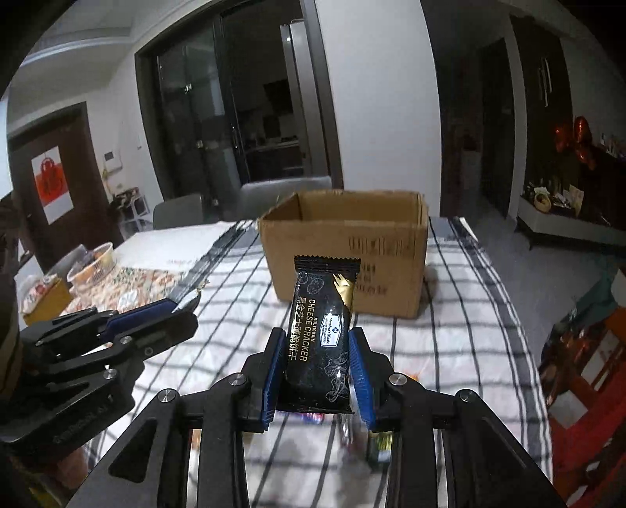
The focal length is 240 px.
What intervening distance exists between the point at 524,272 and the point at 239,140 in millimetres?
2322

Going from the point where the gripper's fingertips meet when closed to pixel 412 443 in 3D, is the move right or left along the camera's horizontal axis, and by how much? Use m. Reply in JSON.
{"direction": "right", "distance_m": 0.025}

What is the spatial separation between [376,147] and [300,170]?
7.576 feet

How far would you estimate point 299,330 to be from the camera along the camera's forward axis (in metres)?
0.121

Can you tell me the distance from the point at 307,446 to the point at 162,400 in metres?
0.214

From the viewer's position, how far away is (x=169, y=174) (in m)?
1.725

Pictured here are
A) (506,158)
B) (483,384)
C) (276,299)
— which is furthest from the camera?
(506,158)

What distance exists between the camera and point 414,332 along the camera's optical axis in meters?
0.319

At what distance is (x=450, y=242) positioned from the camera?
19.67 inches

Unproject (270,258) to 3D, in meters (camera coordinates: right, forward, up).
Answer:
(-0.070, 0.362, 0.016)

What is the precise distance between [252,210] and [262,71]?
3.323 metres

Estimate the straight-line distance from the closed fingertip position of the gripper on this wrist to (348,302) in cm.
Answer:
2.4

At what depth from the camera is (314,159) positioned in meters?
1.538

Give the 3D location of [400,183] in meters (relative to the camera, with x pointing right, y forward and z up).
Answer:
(0.494, 1.298, 0.503)

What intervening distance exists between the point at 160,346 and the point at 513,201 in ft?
9.443

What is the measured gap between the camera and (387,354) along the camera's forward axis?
29.9 cm

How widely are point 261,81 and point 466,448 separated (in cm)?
402.8

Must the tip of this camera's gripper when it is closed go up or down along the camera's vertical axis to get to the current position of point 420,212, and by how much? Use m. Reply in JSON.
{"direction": "up", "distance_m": 0.129}

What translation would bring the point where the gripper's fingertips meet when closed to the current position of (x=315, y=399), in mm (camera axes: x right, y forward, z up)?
(-2, -29, -24)

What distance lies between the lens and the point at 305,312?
5.02 inches

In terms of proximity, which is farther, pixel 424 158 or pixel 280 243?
pixel 424 158

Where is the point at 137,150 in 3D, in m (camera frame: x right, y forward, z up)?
(-1.606, 1.509, 1.065)

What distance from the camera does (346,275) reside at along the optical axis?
0.143 metres

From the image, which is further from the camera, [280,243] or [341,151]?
[341,151]

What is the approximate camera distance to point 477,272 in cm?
39.9

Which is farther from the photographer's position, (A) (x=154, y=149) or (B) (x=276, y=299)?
(A) (x=154, y=149)

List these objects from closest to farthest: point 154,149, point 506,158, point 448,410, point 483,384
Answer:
point 448,410 < point 483,384 < point 154,149 < point 506,158
